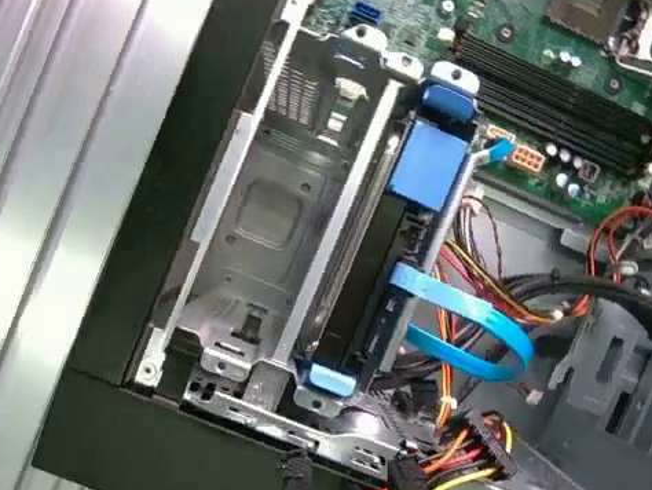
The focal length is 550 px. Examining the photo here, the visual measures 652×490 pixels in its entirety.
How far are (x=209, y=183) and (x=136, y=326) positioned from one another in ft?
0.168

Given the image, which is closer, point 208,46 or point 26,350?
point 208,46

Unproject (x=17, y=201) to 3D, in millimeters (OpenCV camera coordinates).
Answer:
(-191, -27, 331)

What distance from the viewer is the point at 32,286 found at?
0.331 meters

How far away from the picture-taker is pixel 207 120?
171 millimetres

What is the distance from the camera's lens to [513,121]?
13.26 inches

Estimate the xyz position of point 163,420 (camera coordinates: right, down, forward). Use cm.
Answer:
(-5.3, 5.7, 17.1)

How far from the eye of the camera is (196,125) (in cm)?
17.1

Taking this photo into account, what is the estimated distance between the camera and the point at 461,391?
344 millimetres

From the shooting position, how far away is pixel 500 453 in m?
0.175

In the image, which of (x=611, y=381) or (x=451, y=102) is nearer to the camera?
(x=451, y=102)

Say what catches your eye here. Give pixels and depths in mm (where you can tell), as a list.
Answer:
- drive cage (282,218): 346 mm
- blue cable (519,343)

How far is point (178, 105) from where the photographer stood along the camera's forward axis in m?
0.170

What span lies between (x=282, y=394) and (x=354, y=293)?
45 mm

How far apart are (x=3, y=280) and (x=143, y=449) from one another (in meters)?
0.218

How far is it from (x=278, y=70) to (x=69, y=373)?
0.118 meters

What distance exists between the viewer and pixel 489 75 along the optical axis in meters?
0.336

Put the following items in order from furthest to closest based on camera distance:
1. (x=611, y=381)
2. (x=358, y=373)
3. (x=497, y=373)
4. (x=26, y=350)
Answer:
(x=26, y=350)
(x=611, y=381)
(x=497, y=373)
(x=358, y=373)
